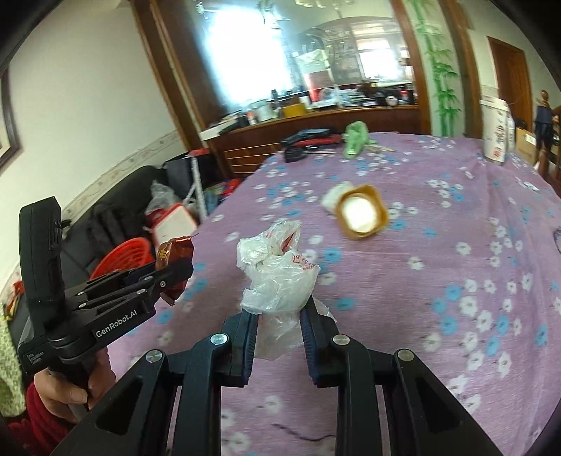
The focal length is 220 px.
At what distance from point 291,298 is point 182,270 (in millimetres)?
118

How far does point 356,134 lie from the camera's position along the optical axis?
53.6 cm

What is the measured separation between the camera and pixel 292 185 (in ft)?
1.573

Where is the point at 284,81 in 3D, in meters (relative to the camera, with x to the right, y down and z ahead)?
(0.043, -0.842, 0.899)

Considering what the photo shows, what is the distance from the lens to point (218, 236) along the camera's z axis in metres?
0.402

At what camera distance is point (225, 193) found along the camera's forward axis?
3.702 feet

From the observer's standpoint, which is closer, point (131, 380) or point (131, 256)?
point (131, 380)

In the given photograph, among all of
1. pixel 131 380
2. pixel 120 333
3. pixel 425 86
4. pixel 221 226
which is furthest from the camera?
pixel 425 86

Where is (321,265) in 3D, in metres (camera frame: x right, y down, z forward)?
(0.058, 0.030, 0.274)

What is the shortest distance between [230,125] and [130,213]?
711 millimetres

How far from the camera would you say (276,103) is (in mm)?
955

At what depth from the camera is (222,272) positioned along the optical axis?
31.9cm

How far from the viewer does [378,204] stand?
27.4 cm

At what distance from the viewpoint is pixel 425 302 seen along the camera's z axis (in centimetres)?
18.3

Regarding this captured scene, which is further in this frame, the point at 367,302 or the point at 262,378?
the point at 367,302

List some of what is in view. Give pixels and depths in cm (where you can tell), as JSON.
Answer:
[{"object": "wrapper", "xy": [174, 254], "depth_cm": 18.3}, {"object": "crumpled clear plastic bag", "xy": [277, 270]}]

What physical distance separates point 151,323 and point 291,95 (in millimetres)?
1069

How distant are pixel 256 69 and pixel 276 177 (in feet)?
2.984
